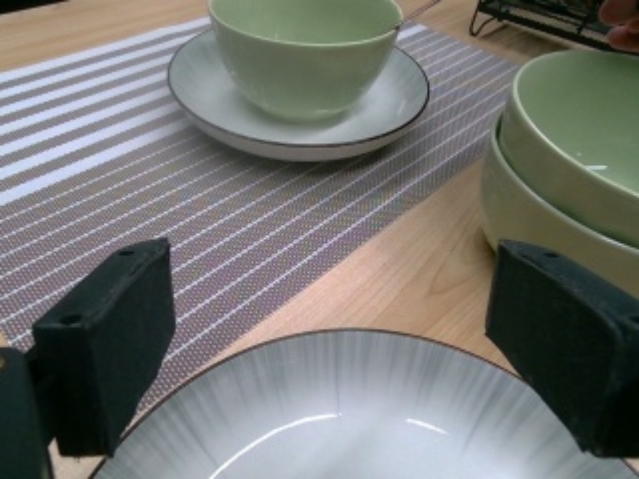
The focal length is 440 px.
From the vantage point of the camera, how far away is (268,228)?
28.8 centimetres

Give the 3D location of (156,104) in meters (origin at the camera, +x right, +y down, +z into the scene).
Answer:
(-0.142, -0.118, 0.369)

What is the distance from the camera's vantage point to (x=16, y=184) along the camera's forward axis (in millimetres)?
240

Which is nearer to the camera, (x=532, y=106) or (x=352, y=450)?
(x=352, y=450)

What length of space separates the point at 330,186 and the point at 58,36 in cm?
31.1

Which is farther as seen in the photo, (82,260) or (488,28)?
(488,28)

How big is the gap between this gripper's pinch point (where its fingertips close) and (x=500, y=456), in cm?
13.4

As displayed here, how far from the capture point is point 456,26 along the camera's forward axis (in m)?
0.546

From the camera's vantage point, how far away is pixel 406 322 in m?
0.260

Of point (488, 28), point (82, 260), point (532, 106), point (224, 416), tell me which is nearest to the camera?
point (224, 416)

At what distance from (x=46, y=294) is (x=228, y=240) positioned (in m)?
0.106

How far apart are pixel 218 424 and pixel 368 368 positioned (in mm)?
69

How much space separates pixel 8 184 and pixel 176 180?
0.100m

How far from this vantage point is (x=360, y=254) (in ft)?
0.957

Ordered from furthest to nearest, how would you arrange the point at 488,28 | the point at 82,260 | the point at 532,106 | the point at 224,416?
the point at 488,28 → the point at 532,106 → the point at 82,260 → the point at 224,416

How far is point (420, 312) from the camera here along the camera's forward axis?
0.267 metres

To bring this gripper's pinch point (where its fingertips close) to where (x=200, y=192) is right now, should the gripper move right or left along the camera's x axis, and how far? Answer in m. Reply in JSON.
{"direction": "left", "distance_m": 0.085}

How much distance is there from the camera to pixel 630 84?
11.43 inches

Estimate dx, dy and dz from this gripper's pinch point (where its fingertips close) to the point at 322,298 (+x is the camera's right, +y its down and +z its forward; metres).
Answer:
(0.000, 0.027, 0.144)

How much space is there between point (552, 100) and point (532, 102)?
1.6 cm

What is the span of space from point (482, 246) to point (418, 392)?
5.81 inches

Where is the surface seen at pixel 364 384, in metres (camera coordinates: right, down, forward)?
(0.020, 0.065, 0.195)

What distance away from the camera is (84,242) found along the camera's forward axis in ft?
0.748

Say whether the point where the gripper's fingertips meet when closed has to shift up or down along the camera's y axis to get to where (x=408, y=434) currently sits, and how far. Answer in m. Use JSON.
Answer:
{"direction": "down", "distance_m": 0.078}

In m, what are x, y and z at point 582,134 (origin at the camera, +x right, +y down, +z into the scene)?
(0.176, -0.071, 0.302)

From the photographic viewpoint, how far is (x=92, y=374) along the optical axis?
0.062 m

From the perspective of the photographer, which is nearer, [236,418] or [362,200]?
[236,418]
